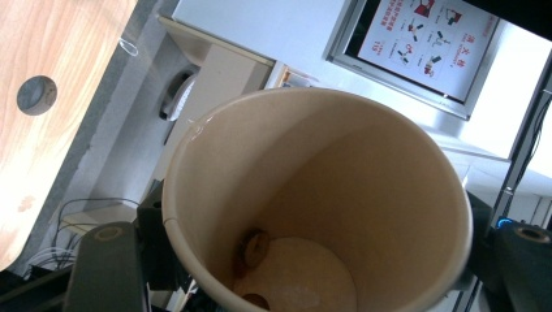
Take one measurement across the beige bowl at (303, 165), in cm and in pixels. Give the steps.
Actual size ≈ 7.4 cm
Opposite edges: (163, 200), (465, 198)
Size in the image = √((465 - 163)² + (200 - 198)²) = 302 px
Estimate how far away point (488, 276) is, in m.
0.065
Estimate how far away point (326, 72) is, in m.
1.448
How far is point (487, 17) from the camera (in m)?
1.420
